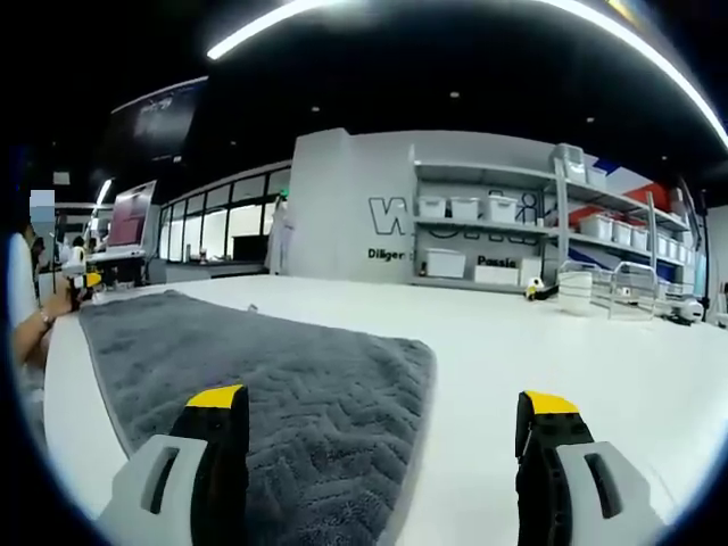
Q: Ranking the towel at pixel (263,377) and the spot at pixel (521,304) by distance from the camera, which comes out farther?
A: spot at pixel (521,304)
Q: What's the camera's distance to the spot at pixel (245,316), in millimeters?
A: 392
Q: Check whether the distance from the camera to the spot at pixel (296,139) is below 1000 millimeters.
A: No
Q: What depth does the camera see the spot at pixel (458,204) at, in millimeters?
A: 2143
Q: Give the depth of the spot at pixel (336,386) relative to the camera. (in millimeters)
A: 197
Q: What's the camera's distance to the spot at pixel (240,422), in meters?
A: 0.083
